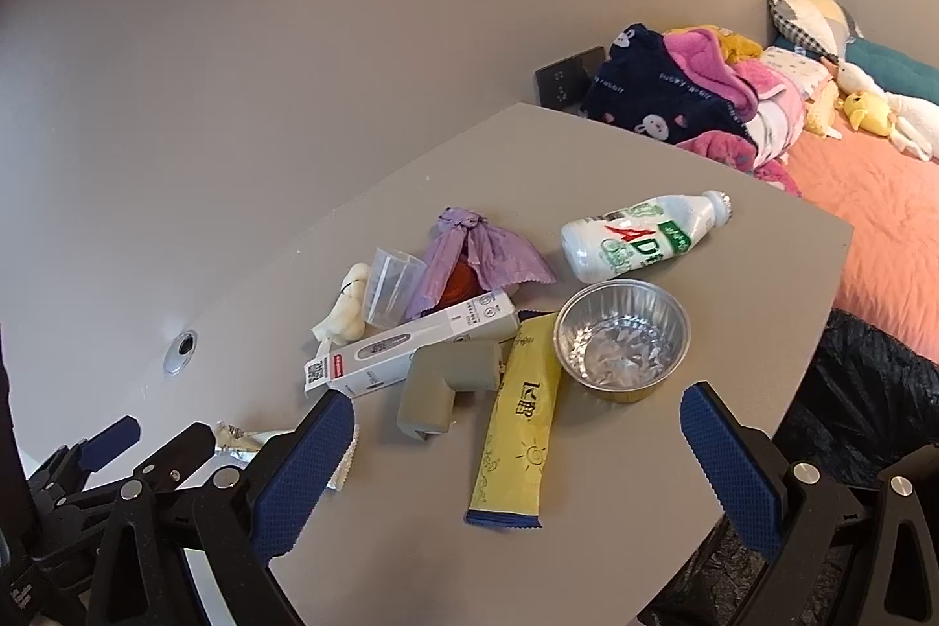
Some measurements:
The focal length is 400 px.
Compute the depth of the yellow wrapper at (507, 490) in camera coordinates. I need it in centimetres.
Maybe 19.4 cm.

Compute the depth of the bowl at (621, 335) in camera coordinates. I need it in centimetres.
Maybe 26.8 cm.

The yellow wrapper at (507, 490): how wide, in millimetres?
Close to 35 mm.

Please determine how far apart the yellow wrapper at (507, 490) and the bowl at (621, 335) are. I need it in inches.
My estimate is 5.2 in.

